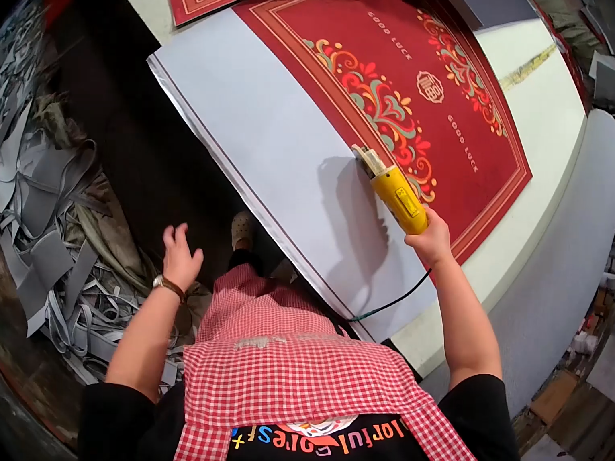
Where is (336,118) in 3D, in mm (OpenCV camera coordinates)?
(57, -231, 471)

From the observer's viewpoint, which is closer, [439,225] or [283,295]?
[439,225]

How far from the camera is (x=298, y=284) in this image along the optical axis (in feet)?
2.70

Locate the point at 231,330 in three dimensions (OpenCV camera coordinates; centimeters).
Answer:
(-14.5, 18.9, 43.0)

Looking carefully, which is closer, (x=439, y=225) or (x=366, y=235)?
(x=439, y=225)

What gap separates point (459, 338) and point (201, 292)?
112.6cm

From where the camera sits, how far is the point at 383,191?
1.412ft

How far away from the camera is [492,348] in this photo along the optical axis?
0.852 feet

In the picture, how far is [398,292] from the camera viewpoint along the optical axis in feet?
1.82

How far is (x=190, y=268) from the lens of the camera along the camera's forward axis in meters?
0.40

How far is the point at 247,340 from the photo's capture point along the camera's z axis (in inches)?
9.80

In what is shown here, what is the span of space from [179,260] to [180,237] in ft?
0.17

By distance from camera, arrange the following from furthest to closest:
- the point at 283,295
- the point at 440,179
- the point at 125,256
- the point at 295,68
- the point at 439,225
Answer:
the point at 125,256, the point at 283,295, the point at 440,179, the point at 295,68, the point at 439,225

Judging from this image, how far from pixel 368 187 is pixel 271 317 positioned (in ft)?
1.07

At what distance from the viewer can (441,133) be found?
20.20 inches

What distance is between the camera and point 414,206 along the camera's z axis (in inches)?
16.35

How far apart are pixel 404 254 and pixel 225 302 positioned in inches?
17.84

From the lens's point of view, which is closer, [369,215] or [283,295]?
[369,215]

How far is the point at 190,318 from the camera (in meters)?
1.16

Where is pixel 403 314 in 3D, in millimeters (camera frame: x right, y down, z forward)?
(249, 219, 585)

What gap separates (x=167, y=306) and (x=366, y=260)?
0.40 metres

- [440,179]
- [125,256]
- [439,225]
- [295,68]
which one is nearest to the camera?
[439,225]

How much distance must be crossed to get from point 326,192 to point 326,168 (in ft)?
0.16
